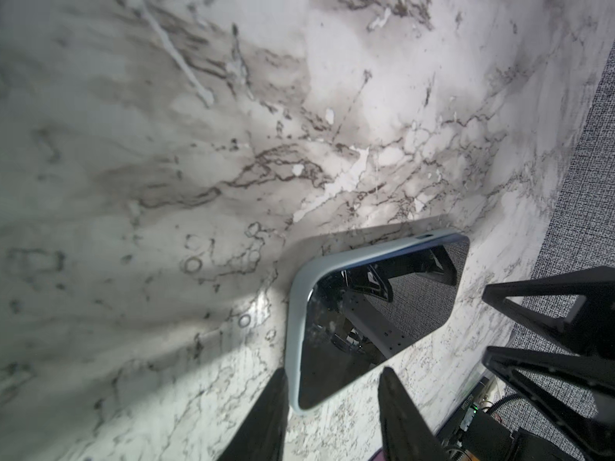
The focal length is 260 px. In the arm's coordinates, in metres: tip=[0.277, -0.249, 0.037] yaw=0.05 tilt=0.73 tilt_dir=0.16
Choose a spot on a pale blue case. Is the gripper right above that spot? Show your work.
Pale blue case: pixel (294, 339)
Going straight down, the gripper lands at: (291, 347)
Offset right in the image ≈ 0.003 m
Offset up in the image ≈ 0.002 m
Image right, in the arm's axes = (cos(yaw), sin(yaw)) = (cos(0.05), sin(0.05)) = (0.999, 0.050)
Image up, in the arm's axes = (-sin(yaw), cos(yaw)) = (-0.050, 0.999)
Move = offset right × image right + offset up × image up = 0.003 × (0.999, 0.050) + 0.002 × (-0.050, 0.999) = (0.003, 0.002) m
New position = tip + move = (0.277, -0.249) + (0.003, 0.002) = (0.280, -0.247) m
Length of the move = √(0.003² + 0.002²) = 0.004 m
Lined up (within 0.02 m)? 0.004 < 0.02, so yes
